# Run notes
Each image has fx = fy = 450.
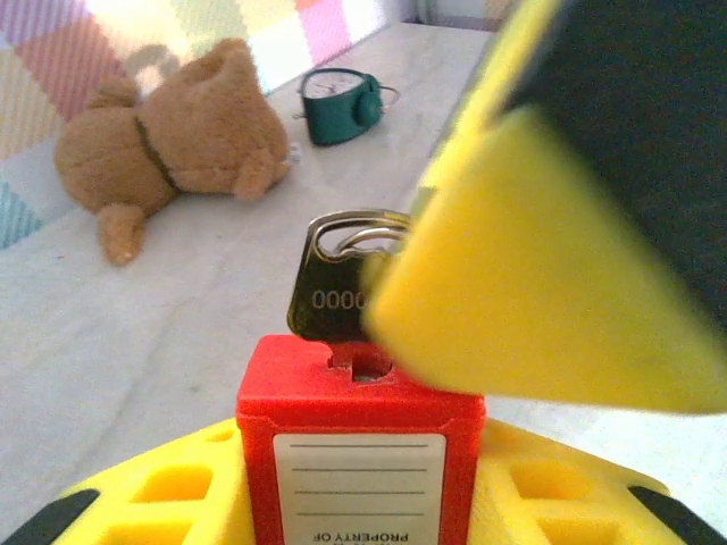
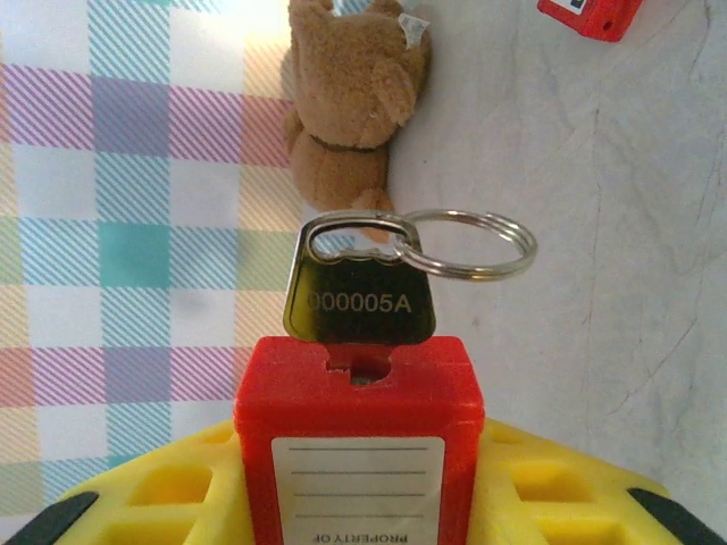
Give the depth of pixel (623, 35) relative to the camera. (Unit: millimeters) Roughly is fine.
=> The camera is 196 mm from pixel (623, 35).
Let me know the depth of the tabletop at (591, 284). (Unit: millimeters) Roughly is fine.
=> I'd say 209 mm.
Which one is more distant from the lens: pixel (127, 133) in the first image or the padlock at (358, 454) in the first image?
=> Pixel (127, 133) in the first image is the more distant one.
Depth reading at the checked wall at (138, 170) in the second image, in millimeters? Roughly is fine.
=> About 563 mm from the camera.
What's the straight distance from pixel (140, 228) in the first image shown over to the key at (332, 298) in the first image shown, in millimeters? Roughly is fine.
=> Around 438 mm, point to point.
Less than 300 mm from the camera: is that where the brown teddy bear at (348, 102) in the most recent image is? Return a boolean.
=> False
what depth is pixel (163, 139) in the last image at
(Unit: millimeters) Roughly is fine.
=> Depth: 560 mm.
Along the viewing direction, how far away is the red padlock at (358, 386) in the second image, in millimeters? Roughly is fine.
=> Roughly 70 mm.
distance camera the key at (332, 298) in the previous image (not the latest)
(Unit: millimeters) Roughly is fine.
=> Looks like 68 mm.
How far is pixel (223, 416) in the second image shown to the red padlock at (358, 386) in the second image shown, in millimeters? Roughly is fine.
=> About 673 mm.
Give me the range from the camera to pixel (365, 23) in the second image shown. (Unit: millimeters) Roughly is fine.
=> Close to 372 mm.
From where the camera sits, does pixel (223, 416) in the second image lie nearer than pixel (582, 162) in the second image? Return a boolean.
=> False
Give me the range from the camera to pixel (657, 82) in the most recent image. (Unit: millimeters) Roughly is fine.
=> Roughly 179 mm from the viewpoint.
